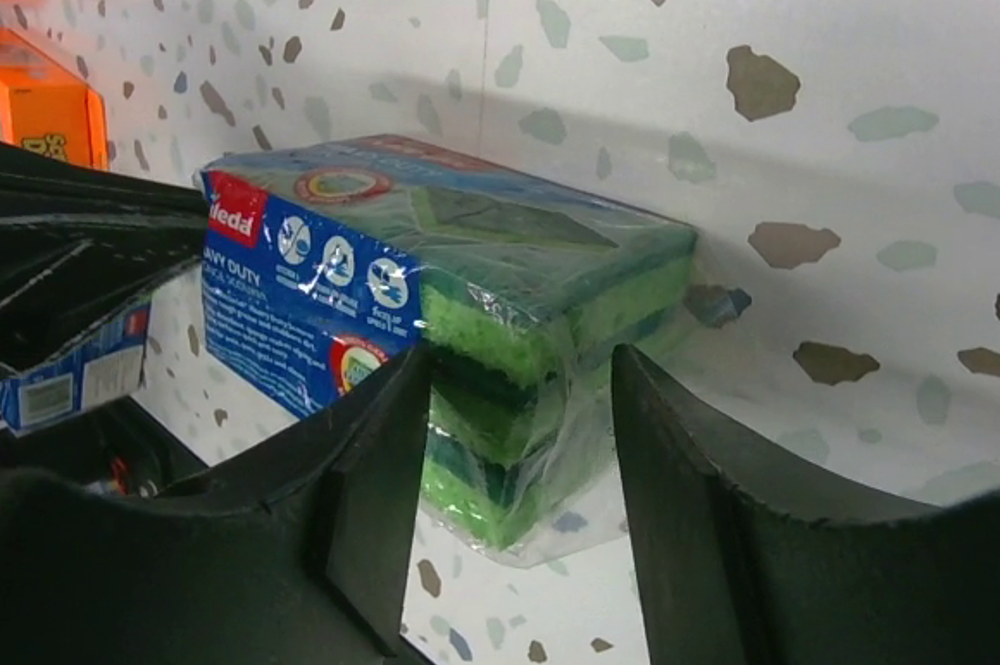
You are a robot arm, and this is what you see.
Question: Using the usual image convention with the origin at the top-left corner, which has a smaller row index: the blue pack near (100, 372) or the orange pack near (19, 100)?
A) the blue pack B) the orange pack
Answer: B) the orange pack

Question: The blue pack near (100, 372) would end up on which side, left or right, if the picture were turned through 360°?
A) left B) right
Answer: A) left

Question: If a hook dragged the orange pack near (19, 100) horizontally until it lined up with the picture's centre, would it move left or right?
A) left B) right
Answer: B) right

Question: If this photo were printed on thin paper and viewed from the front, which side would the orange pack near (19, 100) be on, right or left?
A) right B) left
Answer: B) left

